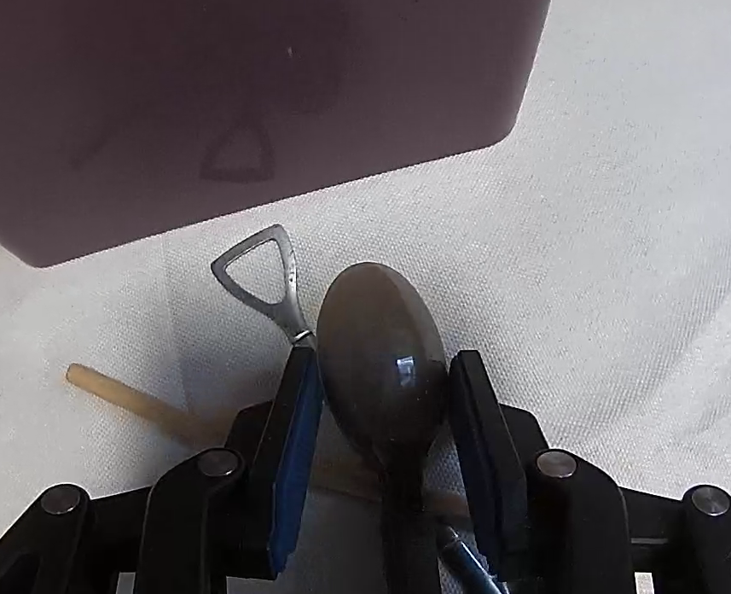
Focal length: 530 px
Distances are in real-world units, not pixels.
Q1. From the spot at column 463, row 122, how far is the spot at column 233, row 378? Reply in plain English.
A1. Somewhere around 95 millimeters.

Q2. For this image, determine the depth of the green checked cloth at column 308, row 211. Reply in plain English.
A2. No green checked cloth in view, so I can't say.

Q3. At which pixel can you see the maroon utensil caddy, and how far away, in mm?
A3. column 205, row 23, 89 millimeters

